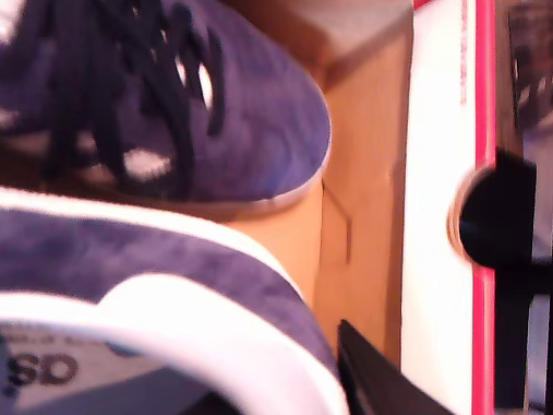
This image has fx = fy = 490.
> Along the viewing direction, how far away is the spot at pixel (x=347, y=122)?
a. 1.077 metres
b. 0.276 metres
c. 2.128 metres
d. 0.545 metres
b
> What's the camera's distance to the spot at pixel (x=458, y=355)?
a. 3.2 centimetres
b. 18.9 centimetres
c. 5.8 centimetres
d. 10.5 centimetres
b
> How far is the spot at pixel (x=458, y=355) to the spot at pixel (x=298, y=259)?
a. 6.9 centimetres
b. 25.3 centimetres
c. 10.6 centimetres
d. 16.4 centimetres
c
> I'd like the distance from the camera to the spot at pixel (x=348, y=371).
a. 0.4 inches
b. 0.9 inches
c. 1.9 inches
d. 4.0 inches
d
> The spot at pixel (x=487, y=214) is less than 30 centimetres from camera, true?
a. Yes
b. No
a
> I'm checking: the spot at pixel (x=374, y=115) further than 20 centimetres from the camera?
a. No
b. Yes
b
